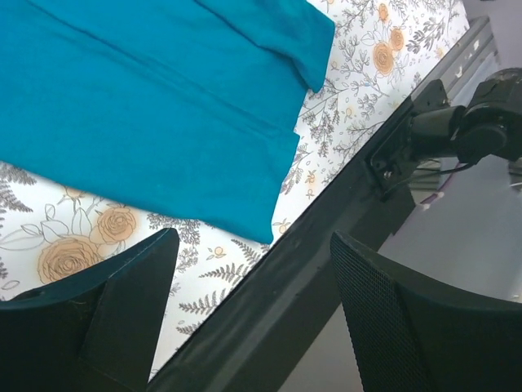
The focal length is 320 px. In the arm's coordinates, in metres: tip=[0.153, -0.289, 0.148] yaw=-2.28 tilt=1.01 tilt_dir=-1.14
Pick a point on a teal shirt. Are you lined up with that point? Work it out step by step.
Teal shirt: pixel (164, 98)
Where the gripper would land if lowered straight down: (163, 220)
Gap right in the image ≈ -0.002 m
Gap up in the image ≈ 0.097 m
Image right, in the arm's axes = (cos(yaw), sin(yaw)) = (cos(-2.28), sin(-2.28)) = (-0.651, -0.759)
Image up, in the arm's axes = (-sin(yaw), cos(yaw)) = (0.759, -0.651)
Move = gap right × image right + gap up × image up = -0.002 × (-0.651, -0.759) + 0.097 × (0.759, -0.651) = (0.075, -0.062) m
Target = tip + move = (0.153, -0.289) + (0.075, -0.062) = (0.228, -0.351) m
Distance to move = √(0.075² + (-0.062)²) = 0.097 m
Lined up (within 0.02 m)? 0.097 ≥ 0.02, so no
